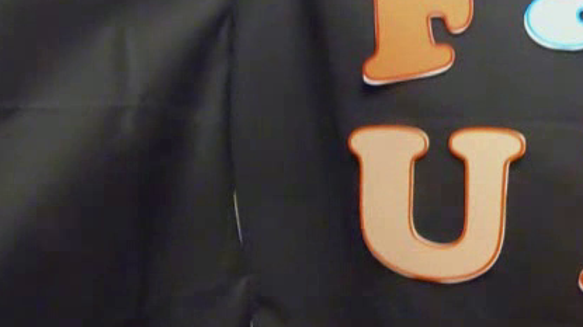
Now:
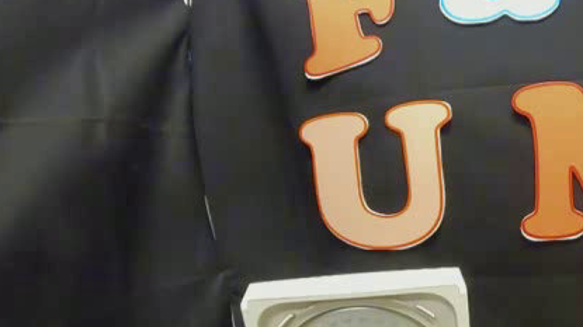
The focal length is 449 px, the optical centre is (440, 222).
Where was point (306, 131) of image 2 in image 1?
[357, 140]
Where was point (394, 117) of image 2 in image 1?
[459, 141]
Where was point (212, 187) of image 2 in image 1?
[243, 186]
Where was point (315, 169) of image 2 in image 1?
[362, 184]
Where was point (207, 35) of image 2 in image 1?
[253, 17]
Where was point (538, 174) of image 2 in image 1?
out of view
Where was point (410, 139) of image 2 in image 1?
[475, 168]
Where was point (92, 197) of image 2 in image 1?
[111, 198]
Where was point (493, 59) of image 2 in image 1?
[576, 93]
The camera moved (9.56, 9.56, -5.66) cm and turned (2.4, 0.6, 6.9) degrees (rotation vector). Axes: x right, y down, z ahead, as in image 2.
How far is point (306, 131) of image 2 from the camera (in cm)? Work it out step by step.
Match in image 1: (357, 140)
Lens distortion: too large to triangulate
Estimated depth ≈ 90.2 cm
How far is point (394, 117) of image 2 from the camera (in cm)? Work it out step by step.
Match in image 1: (459, 141)
Lens distortion: too large to triangulate
Estimated depth ≈ 83.5 cm
